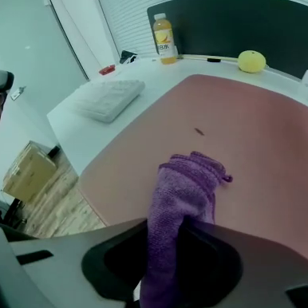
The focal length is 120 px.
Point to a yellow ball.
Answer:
(251, 60)

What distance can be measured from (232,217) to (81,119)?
0.39 metres

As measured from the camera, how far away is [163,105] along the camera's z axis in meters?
0.24

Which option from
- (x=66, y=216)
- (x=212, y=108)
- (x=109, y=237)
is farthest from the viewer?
(x=66, y=216)

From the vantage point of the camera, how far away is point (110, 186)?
157 millimetres

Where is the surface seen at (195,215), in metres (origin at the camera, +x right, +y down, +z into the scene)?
(0.032, 0.049, 0.084)

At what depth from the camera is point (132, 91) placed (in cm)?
26.9

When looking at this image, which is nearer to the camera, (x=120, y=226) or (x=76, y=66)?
(x=120, y=226)

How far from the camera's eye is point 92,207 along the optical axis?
14.4 centimetres

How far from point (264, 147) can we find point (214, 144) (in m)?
0.07

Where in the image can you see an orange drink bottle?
(163, 39)

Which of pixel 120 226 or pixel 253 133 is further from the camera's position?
pixel 253 133

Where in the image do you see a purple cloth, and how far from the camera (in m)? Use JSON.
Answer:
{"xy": [181, 194], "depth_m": 0.086}

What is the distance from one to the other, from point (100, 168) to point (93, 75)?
1848mm

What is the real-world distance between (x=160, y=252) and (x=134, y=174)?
0.10 metres

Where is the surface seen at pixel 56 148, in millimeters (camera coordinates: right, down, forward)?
(-1524, -99, 1639)

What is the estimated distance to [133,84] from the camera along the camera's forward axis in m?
0.28

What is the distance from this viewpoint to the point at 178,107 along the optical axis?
0.733 feet

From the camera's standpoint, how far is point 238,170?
0.400 ft

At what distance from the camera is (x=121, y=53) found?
68.7cm
